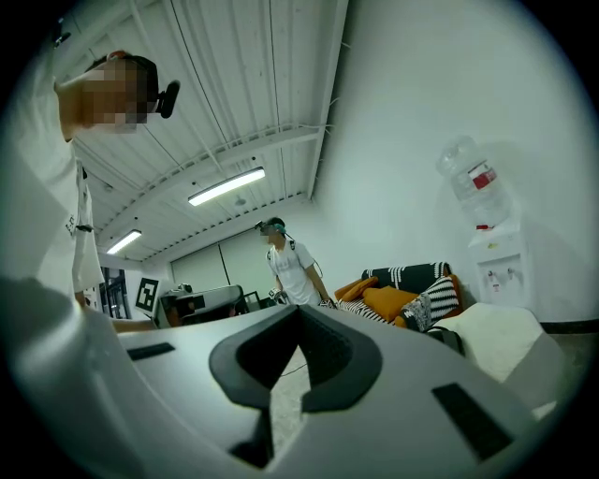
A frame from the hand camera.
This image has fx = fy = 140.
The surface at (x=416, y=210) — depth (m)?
roughly 1.06 metres
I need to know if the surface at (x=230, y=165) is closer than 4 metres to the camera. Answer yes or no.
yes
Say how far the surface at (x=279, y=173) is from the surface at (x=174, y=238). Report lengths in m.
roughly 3.15 metres
